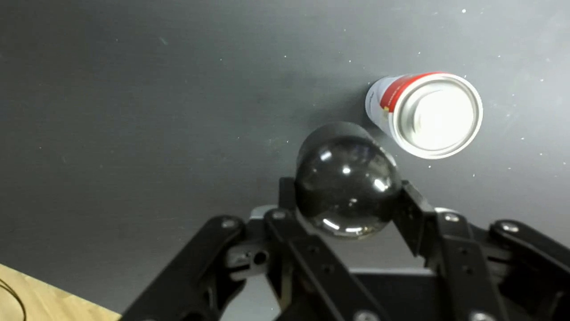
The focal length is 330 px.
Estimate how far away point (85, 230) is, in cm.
41.6
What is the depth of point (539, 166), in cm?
33.5
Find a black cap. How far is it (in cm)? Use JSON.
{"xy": [348, 178], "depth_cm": 14.6}
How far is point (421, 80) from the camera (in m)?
0.194
